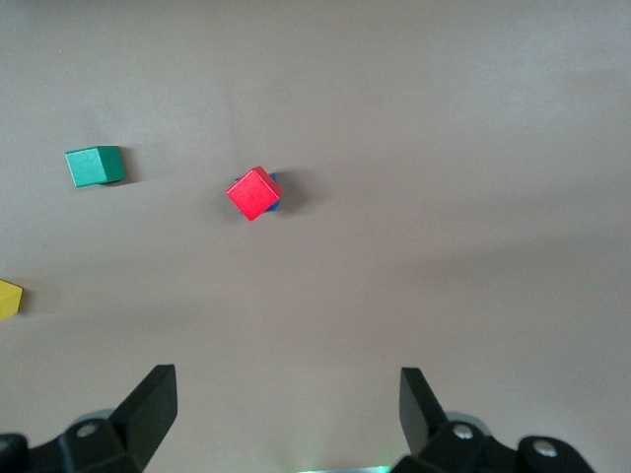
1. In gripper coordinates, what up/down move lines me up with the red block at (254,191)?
Shift 0.081 m up.
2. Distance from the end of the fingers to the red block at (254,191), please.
Around 0.340 m to the red block at (254,191).
